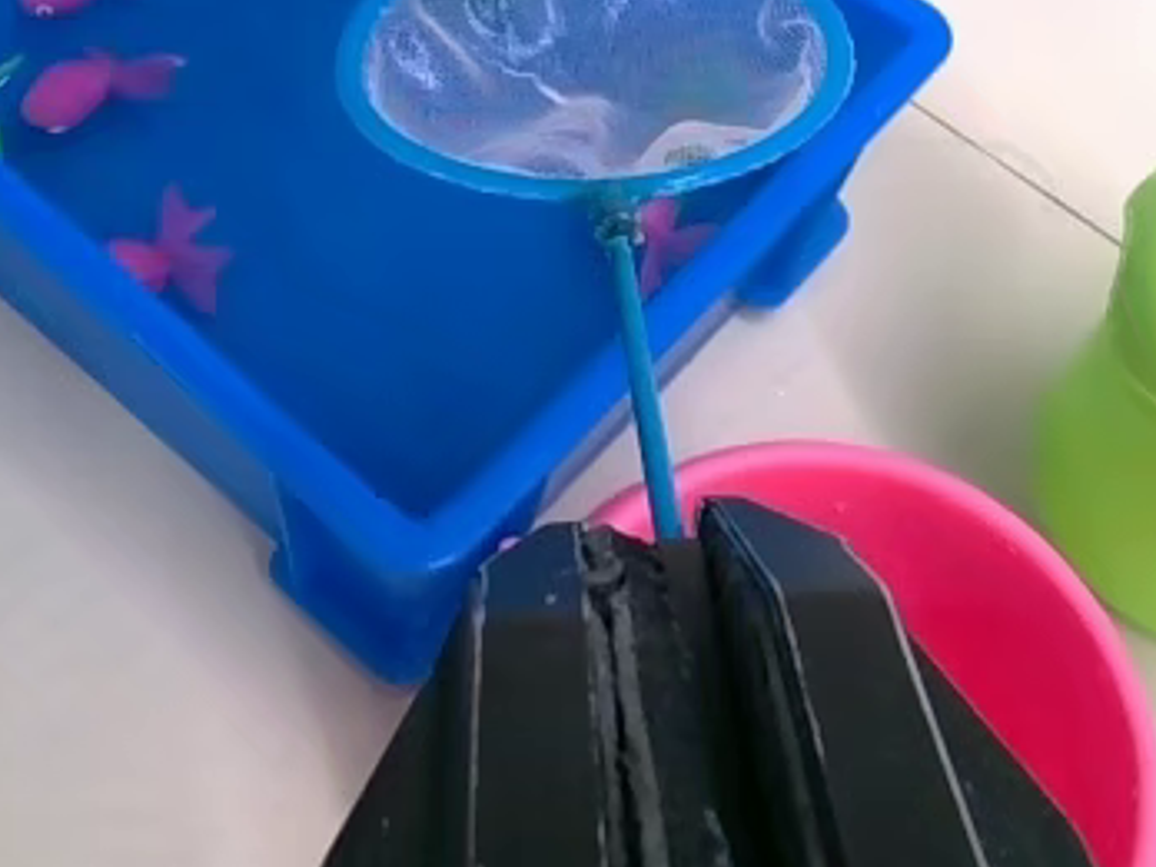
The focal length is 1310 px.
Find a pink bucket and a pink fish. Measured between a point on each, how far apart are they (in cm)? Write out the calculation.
Pink bucket: pixel (991, 602), depth ≈ 27.6 cm
Pink fish: pixel (68, 94), depth ≈ 34.1 cm
Difference in the image plane ≈ 25.6 cm
Depth difference = 34.1 - 27.6 = 6.5 cm
Distance = sqrt(difference in the image plane^2 + depth difference^2) = sqrt(25.6^2 + 6.5^2) = 26.4 cm
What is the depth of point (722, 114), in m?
0.200
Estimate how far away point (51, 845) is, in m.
0.279
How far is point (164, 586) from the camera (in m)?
0.307
